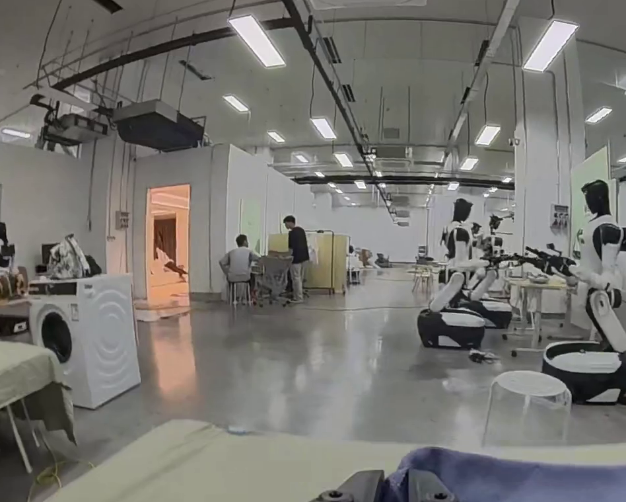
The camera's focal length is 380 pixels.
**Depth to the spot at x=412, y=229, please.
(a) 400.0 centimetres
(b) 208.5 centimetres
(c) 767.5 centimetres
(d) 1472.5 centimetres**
c

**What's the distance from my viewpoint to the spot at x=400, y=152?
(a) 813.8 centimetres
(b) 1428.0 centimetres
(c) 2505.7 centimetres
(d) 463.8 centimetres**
a

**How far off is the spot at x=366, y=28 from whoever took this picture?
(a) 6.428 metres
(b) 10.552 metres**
a

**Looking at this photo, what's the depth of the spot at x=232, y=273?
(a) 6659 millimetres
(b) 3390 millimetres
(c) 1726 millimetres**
a

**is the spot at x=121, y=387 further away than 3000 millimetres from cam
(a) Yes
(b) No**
b

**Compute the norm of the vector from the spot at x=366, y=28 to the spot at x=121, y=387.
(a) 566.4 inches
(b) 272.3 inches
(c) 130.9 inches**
b

